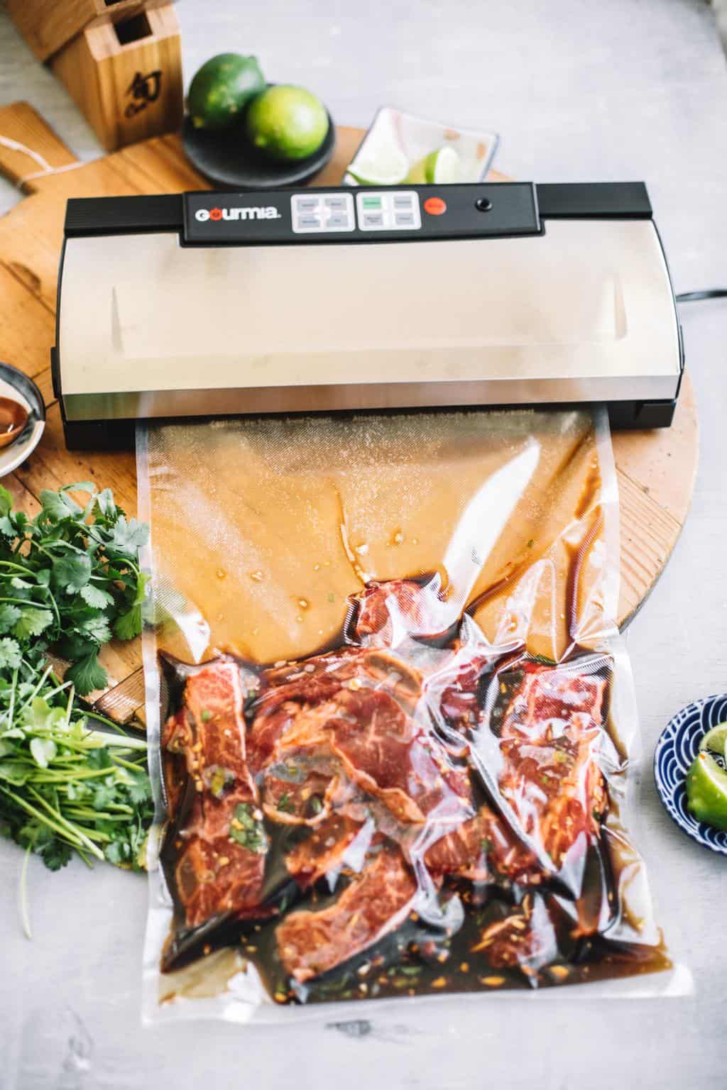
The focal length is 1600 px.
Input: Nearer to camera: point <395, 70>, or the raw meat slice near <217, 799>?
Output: raw meat slice near <217, 799>
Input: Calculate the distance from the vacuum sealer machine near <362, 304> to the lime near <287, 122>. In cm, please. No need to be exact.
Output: 16
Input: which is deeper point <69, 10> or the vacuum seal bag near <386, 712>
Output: point <69, 10>
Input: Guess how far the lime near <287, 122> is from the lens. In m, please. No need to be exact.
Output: 1.03
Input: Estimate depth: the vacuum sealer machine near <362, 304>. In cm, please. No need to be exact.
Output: 95
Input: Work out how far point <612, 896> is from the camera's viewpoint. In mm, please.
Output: 867
